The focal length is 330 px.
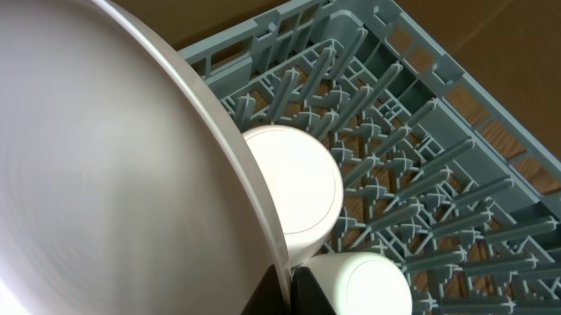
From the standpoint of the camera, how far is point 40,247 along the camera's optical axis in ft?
0.449

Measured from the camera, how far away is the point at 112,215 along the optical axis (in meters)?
0.123

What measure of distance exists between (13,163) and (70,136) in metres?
0.032

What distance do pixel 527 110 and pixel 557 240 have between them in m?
0.183

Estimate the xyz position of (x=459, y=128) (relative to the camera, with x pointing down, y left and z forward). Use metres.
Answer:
(-0.033, -0.206, 0.367)

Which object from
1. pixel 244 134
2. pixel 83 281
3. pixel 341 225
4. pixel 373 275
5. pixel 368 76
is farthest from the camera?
pixel 368 76

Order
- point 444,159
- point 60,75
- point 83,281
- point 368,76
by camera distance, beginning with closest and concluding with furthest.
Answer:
point 60,75 → point 83,281 → point 444,159 → point 368,76

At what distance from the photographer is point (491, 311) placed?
26.8 centimetres

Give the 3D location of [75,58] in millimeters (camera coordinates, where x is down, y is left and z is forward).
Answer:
(-30, 62, 100)

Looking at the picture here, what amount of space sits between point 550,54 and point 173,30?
0.441 m

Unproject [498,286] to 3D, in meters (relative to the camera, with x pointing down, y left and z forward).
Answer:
(0.140, -0.236, 0.339)

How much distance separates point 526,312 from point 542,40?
31.7cm

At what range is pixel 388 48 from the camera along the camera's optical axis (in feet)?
1.270

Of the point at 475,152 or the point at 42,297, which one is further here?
the point at 475,152

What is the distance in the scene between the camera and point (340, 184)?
25.2 centimetres

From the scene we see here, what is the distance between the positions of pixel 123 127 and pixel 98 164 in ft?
0.067

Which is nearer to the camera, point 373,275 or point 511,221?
point 373,275

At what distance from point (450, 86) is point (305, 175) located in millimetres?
222

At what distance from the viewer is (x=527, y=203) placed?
13.98 inches

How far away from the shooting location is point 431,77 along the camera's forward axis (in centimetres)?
36.6

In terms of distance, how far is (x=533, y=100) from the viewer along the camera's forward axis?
0.429 metres

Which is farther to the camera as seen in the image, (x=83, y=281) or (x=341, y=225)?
(x=341, y=225)

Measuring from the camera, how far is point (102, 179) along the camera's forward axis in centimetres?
11.8
